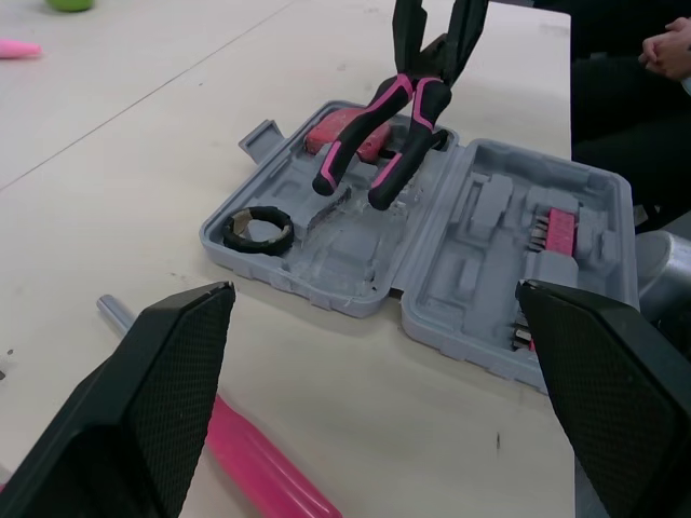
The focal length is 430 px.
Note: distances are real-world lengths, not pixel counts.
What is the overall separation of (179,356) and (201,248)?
215mm

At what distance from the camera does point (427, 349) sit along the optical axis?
22.9 centimetres

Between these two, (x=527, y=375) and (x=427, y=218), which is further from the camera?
(x=427, y=218)

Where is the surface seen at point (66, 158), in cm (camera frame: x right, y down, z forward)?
(-22.4, -8.2, 34.0)

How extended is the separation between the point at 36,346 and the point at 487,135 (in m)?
0.375

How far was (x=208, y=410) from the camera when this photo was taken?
0.086m

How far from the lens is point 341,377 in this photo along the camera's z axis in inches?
8.56

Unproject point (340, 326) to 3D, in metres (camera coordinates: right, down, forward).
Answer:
(-0.002, 0.037, 0.237)

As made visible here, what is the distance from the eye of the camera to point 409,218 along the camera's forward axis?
0.287 metres

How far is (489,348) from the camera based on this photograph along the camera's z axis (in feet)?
0.677

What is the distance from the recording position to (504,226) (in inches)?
11.12

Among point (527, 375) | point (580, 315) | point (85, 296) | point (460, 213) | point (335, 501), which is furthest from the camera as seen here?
point (460, 213)

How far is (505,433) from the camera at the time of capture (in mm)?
200

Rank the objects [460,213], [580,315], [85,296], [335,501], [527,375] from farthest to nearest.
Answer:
[460,213] > [85,296] > [527,375] > [335,501] > [580,315]

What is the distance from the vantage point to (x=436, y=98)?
263 mm

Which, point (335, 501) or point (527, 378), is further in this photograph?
point (527, 378)

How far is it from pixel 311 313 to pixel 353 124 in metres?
0.130

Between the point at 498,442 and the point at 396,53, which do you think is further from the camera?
the point at 396,53

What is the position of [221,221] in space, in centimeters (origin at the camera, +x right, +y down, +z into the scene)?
(-7.7, -2.4, 26.9)

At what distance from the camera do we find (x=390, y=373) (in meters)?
0.219

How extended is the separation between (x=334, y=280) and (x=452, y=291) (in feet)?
0.226

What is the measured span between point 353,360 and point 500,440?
0.262ft

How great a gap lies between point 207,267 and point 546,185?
0.852ft
